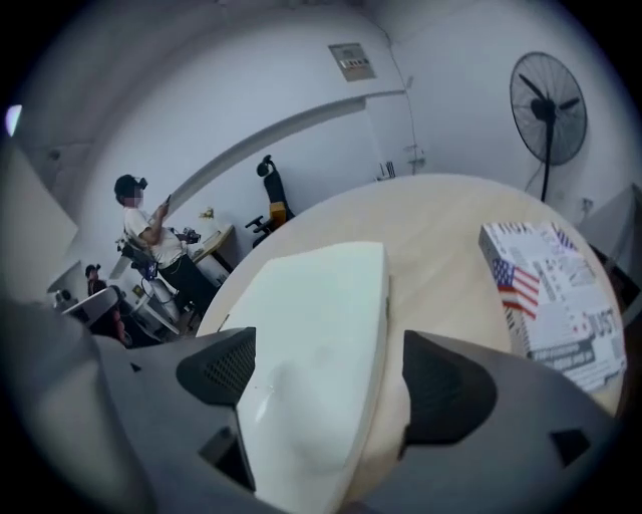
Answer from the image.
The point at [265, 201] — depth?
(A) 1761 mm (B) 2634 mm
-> A
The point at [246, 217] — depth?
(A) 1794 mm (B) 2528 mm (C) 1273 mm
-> A
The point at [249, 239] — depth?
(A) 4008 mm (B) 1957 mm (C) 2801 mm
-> B
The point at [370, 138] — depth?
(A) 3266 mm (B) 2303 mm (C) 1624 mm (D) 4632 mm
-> C
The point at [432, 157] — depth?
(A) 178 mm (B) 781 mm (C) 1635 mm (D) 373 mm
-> C
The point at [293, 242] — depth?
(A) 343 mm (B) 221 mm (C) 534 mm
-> C
